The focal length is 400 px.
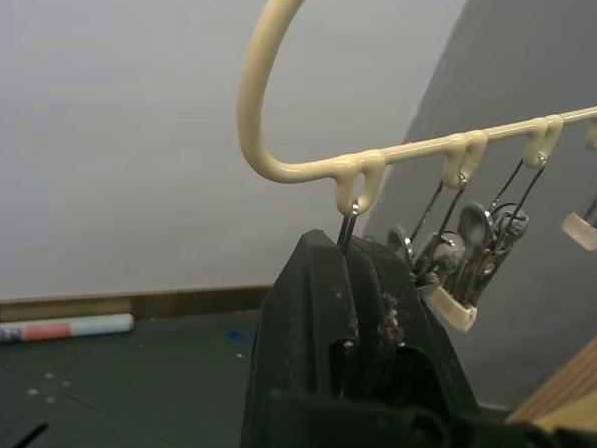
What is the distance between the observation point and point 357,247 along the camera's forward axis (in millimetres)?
85

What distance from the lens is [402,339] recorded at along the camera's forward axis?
6.4 centimetres

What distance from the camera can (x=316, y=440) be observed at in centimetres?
4.8

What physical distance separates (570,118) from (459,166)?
0.269 feet

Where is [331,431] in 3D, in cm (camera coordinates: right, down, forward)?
(0.4, 2.6, 4.9)

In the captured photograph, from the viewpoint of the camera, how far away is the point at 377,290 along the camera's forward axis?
0.07 metres

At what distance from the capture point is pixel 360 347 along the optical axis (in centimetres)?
6.5

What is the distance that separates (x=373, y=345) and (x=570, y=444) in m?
0.03

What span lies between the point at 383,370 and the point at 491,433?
0.02 m

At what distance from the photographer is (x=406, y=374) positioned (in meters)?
0.06

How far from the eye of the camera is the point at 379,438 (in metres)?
0.05

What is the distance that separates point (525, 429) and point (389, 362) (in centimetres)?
2.1

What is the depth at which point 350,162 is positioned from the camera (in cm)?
9.7

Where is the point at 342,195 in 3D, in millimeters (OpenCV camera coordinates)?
(12, -7, 105)

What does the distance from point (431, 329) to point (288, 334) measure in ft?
0.08

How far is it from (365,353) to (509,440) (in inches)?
0.92

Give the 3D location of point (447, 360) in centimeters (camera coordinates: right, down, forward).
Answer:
(2.5, 2.3, 6.3)

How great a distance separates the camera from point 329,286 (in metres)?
0.07
